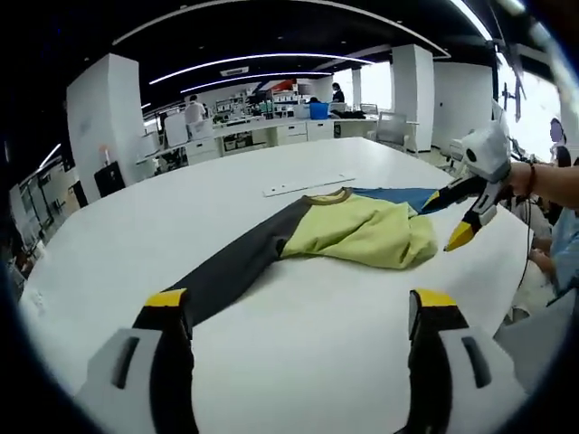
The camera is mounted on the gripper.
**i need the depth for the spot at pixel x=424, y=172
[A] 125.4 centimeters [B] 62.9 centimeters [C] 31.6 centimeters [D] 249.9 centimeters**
B

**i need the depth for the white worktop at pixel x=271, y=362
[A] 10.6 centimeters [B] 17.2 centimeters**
B

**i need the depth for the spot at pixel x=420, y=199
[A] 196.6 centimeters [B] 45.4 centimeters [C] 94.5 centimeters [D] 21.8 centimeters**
B

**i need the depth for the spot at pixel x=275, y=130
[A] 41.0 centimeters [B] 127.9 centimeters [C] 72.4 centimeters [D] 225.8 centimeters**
D

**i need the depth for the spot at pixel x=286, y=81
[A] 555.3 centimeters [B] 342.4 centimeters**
A

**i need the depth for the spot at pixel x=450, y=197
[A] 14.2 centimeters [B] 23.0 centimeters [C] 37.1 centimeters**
B

